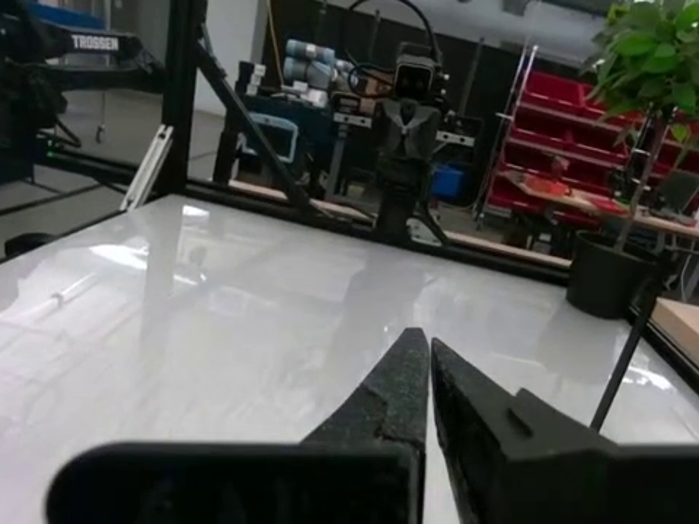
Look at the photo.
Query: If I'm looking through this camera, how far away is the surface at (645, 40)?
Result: The camera is 0.499 meters from the surface at (645, 40).
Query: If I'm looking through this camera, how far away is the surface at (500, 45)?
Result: The camera is 4.017 meters from the surface at (500, 45).
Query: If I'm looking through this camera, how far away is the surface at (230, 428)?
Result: The camera is 0.317 meters from the surface at (230, 428).
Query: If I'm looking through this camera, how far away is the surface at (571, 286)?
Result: The camera is 0.672 meters from the surface at (571, 286).
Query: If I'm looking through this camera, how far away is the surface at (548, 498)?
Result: The camera is 0.045 meters from the surface at (548, 498).
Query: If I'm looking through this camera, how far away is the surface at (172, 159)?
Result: The camera is 0.738 meters from the surface at (172, 159).
